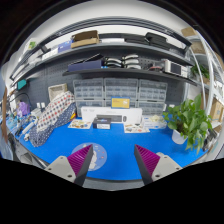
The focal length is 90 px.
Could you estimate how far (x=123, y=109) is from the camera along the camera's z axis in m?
0.710

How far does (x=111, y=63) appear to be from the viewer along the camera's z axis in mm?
598

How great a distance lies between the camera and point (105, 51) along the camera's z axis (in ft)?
2.322

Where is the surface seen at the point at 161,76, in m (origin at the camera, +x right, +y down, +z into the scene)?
(0.521, -0.372, 0.763)

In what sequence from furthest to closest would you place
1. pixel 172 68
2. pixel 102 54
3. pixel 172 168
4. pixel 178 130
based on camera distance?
1. pixel 102 54
2. pixel 178 130
3. pixel 172 68
4. pixel 172 168

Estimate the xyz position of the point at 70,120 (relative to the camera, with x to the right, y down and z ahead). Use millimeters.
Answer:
(-414, 87, 798)

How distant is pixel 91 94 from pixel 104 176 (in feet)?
2.112

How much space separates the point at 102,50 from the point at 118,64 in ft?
0.990

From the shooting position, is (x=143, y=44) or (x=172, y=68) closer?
(x=172, y=68)

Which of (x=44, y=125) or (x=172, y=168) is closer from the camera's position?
(x=172, y=168)

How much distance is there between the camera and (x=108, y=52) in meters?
0.711

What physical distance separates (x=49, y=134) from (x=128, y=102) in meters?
0.703

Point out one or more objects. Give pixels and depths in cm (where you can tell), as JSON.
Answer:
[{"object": "green potted plant", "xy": [190, 120]}, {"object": "blue mat", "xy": [120, 142], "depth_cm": 55.3}]

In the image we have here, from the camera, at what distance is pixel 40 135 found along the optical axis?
492mm

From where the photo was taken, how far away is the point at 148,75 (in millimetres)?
773

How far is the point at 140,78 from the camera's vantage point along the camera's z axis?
2.616 feet

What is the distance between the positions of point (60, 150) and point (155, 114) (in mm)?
862

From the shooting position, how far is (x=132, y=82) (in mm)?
675
